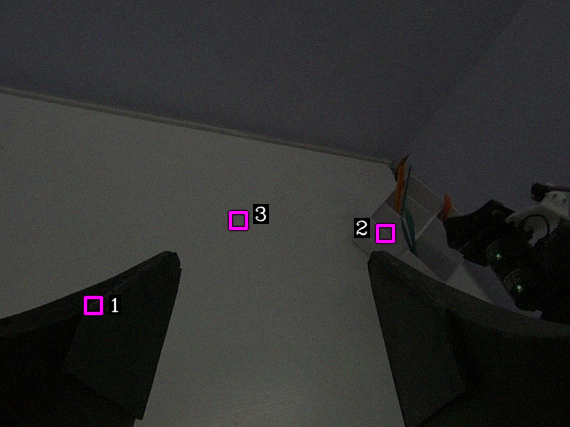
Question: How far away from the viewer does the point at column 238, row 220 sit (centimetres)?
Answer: I'd say 61.7 centimetres.

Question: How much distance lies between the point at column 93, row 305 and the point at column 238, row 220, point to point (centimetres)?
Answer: approx 53.2 centimetres

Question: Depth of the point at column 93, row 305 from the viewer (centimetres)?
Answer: Estimated at 8.7 centimetres.

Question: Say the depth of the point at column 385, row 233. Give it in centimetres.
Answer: It's about 67.4 centimetres away.

